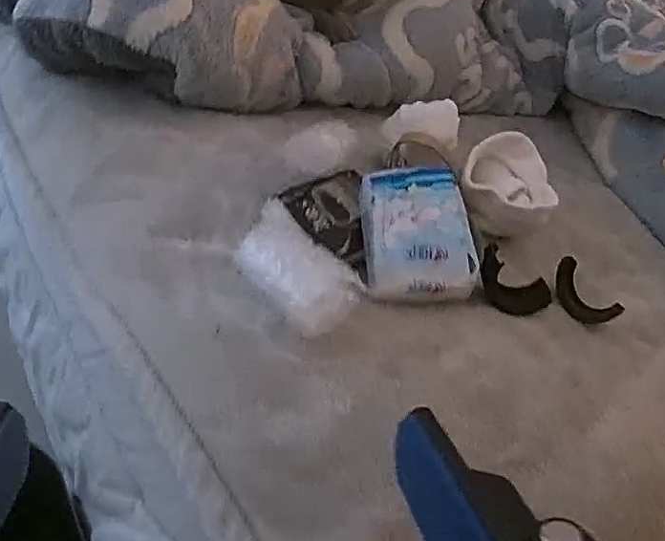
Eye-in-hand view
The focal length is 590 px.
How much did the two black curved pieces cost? I can't tell what they cost from a photo.
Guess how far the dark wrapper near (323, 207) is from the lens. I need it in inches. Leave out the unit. 12.2
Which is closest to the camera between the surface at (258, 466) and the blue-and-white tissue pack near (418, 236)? surface at (258, 466)
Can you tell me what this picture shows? A small pile of items, including a blue-and-white pack, a dark packet, white crumpled pieces and black curved parts, lies on a pale soft bed-like surface near a patterned grey-blue blanket, with gripper jaws in the foreground.
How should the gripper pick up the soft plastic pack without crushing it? Gently, by its sides.
